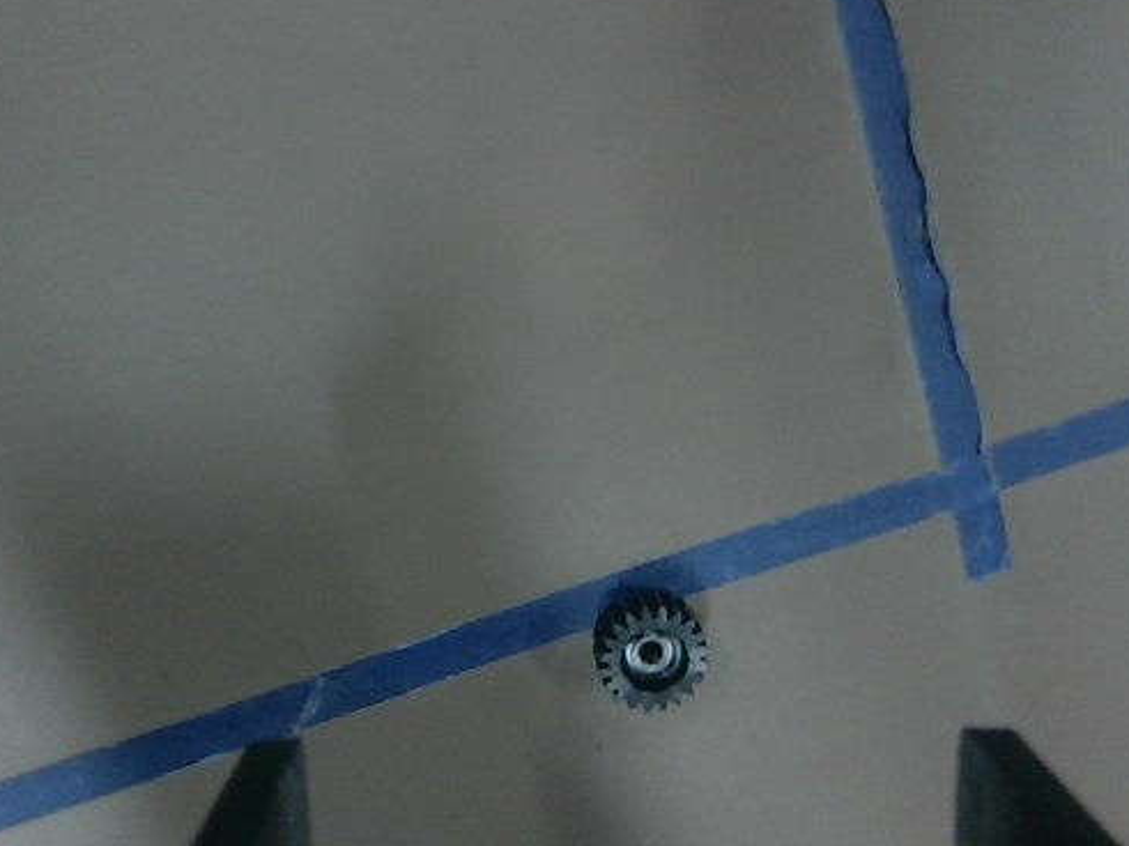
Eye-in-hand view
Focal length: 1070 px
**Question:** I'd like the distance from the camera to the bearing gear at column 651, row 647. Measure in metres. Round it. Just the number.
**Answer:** 0.21

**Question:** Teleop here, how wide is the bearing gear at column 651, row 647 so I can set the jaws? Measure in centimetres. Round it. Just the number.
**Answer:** 2

